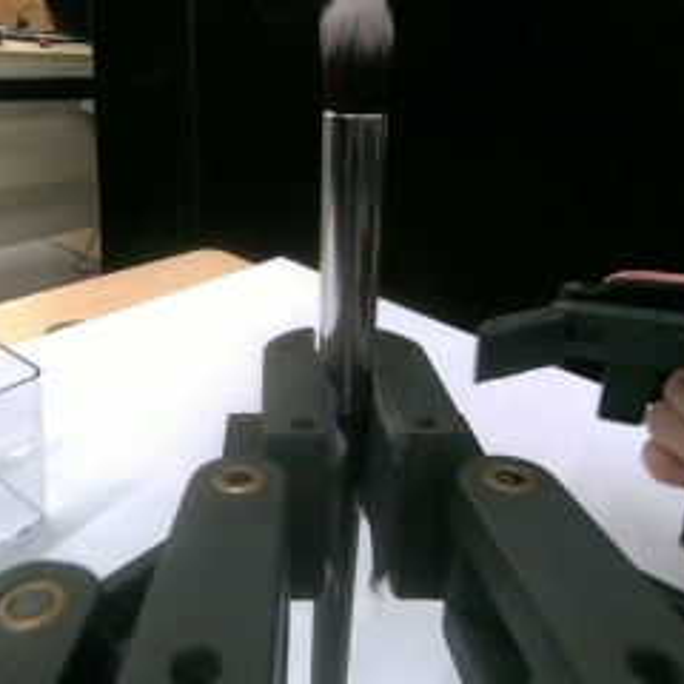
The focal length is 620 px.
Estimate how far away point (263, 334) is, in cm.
51.2
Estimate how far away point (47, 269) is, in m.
2.018
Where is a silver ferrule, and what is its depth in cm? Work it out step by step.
Pixel: (351, 132)
Edge pixels: (348, 411), (355, 115)
Apparent size = sqrt((355 - 348)**2 + (411 - 115)**2) = 296 px
True size ~ 4.1 cm
Distance = focal length * true size / apparent size = 620 * 4.1 / 296 = 8.6 cm
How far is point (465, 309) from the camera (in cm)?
108.9
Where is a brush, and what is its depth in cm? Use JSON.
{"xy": [343, 357], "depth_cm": 9.0}
